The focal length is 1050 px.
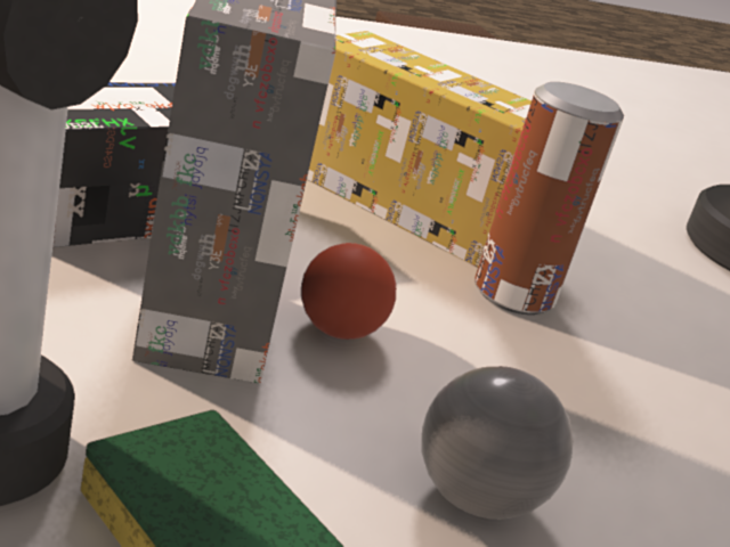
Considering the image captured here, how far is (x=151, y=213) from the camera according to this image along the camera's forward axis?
60.6 cm

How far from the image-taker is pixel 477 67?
1.115 m

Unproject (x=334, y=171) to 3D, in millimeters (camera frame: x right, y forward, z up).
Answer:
(-21, 728, 71)

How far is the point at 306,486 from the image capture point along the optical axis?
17.84 inches

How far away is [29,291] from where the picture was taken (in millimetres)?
375

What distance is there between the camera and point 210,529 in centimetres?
38.1

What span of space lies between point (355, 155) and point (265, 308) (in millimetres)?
247

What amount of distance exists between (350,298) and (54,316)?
0.483 feet

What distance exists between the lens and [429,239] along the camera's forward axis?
69.9cm

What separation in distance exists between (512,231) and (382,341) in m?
0.108

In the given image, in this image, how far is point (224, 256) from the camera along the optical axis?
0.478m

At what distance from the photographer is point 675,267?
2.501 feet

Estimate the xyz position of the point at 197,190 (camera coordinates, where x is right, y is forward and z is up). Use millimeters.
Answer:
(-73, 462, 36)

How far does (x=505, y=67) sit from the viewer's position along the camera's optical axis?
1.142 meters

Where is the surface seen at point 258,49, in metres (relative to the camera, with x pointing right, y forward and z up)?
(-0.044, 0.433, 0.092)
